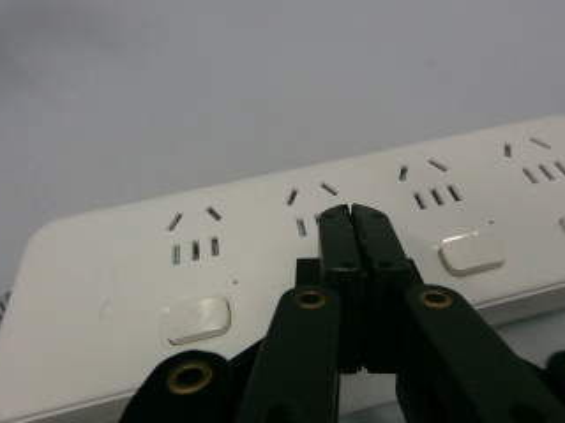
Give me the direct distance from the point at column 509, row 263 to the power strip located at column 493, row 201. Answer in cm.
Answer: approx. 2.4 cm
what's the real distance the point at column 253, row 150 to the point at column 189, row 318
Answer in cm.
Answer: approx. 10.6 cm
how far is the point at column 560, row 124 from the point at column 177, row 134 in real life
Answer in cm.
Answer: approx. 18.2 cm
Order the power strip located at column 493, row 201 and the point at column 177, row 134 by distance to the camera: which is closest?
Answer: the power strip located at column 493, row 201
